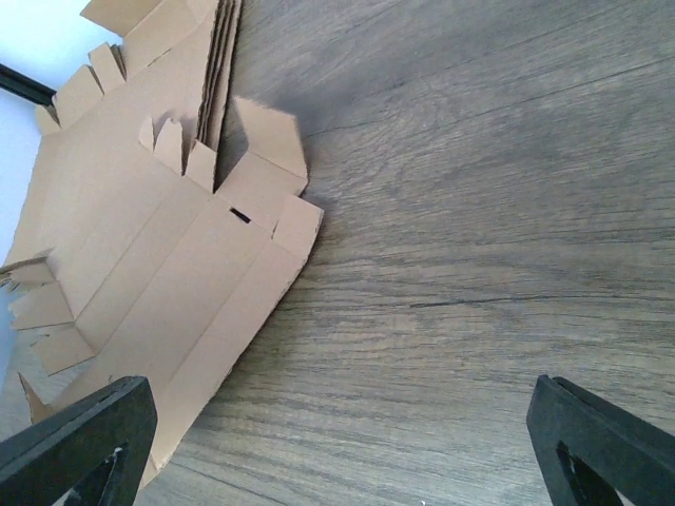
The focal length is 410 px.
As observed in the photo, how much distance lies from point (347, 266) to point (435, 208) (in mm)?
69

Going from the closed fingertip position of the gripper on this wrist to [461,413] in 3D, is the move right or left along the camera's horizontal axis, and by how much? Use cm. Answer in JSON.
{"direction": "right", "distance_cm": 6.2}

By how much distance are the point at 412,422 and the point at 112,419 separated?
17.7cm

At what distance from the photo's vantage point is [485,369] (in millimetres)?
206

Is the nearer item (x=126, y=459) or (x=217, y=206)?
(x=126, y=459)

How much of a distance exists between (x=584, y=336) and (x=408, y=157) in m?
0.146

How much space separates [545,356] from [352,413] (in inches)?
4.48

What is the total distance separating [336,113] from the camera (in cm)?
32.0

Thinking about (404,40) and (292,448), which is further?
(404,40)

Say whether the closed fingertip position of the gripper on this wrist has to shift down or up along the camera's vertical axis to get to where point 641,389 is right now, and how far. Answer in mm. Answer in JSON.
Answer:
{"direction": "down", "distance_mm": 22}

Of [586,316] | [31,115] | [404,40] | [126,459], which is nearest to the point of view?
[126,459]

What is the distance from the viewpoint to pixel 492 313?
211 millimetres

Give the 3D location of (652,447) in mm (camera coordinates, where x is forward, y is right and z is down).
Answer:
(61, 48, 29)

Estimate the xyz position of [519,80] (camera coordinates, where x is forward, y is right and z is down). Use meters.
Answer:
(0.233, 0.105, -0.099)

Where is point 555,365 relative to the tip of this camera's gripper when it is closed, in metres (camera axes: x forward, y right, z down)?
(0.093, 0.100, 0.017)

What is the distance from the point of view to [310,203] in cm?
30.3

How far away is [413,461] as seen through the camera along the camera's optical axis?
216 millimetres

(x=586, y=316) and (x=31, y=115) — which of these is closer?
(x=586, y=316)

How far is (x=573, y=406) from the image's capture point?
78 mm

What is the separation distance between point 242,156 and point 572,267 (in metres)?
0.294

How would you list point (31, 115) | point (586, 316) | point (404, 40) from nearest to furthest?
point (586, 316), point (404, 40), point (31, 115)

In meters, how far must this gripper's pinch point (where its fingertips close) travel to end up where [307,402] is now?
0.185

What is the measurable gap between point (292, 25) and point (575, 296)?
34.5 cm

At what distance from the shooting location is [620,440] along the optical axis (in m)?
0.065

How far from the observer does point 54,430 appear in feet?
0.218

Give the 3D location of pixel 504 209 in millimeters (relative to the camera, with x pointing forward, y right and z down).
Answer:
(220, 91, -24)

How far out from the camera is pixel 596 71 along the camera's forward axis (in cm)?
20.9
